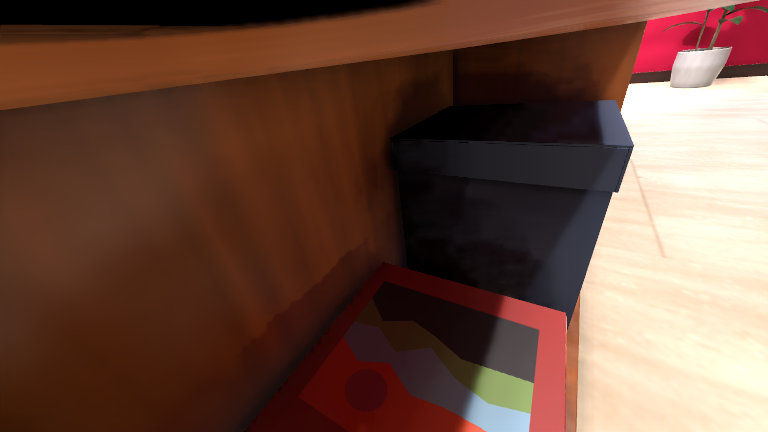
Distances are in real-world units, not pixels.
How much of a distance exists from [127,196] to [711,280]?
0.839 metres

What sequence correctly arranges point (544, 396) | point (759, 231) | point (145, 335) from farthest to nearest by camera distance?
1. point (759, 231)
2. point (544, 396)
3. point (145, 335)

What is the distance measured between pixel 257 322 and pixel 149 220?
0.136 metres

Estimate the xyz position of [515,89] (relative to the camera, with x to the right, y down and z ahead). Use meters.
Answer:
(0.252, -0.243, 0.516)

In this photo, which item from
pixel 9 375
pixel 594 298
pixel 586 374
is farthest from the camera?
pixel 594 298

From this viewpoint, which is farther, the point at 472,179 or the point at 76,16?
the point at 472,179

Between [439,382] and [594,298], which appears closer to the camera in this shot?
[439,382]

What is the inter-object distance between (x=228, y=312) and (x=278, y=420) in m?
0.113

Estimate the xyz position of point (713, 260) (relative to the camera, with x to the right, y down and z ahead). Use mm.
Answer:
(654, 88, 534)

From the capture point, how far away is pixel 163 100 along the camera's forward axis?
0.567ft

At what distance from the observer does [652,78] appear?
7.105ft

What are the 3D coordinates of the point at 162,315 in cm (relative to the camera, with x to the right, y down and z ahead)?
(-16.0, 7.2, 19.4)

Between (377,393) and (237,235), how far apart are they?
198 mm

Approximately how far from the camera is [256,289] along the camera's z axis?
256 millimetres

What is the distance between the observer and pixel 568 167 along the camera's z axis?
0.951 feet

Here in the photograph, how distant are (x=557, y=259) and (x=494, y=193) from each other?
11.8 centimetres

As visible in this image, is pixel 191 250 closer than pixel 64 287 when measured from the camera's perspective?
No

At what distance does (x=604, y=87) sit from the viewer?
448 millimetres

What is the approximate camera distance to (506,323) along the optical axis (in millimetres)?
308

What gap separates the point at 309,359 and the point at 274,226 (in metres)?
0.157

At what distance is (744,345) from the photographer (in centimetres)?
39.2

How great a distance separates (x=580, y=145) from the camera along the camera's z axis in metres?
0.275

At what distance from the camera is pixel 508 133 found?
1.103 ft
